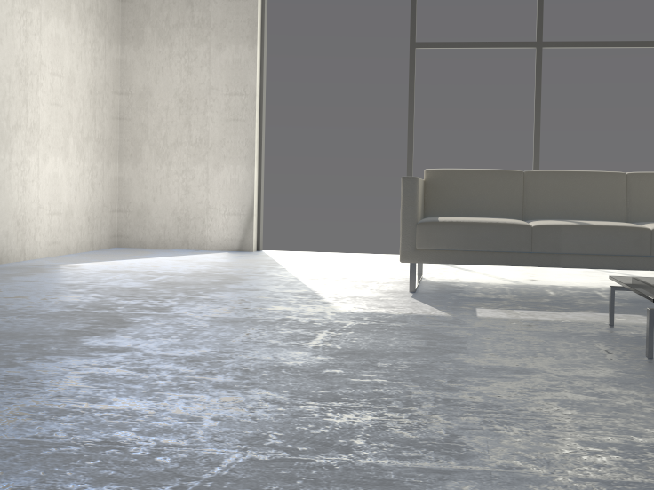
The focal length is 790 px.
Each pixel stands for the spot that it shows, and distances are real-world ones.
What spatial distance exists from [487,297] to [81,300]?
1.90 metres

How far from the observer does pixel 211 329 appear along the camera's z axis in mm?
2830

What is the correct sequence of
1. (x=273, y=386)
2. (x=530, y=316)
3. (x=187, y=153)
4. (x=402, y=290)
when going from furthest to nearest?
(x=187, y=153) > (x=402, y=290) > (x=530, y=316) > (x=273, y=386)

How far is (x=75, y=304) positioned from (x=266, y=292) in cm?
93

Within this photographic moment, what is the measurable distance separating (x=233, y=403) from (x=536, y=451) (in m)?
0.70

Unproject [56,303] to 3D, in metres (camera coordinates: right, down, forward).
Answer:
(-1.16, 0.25, 3.42)

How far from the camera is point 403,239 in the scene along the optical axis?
13.1 feet

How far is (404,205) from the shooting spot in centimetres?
399

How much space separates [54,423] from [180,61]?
5.32 meters

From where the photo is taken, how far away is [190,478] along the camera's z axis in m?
1.37

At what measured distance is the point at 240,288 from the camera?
13.4 ft

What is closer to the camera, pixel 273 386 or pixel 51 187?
pixel 273 386

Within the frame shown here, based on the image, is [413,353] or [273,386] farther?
[413,353]

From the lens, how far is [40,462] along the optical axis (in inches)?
56.8

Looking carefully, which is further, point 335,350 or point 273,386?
point 335,350

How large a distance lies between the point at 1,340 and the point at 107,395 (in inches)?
33.2

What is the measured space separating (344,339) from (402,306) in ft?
2.83

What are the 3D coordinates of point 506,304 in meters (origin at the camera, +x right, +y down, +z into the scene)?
(0.83, 0.27, 3.64)

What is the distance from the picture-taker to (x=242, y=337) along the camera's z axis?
8.81ft

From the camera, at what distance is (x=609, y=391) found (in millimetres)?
2022

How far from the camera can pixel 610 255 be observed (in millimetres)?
3840

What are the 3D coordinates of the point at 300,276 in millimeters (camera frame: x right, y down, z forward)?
(-154, 186, 4697)

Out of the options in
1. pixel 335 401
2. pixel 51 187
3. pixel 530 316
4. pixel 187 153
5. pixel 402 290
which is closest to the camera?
pixel 335 401
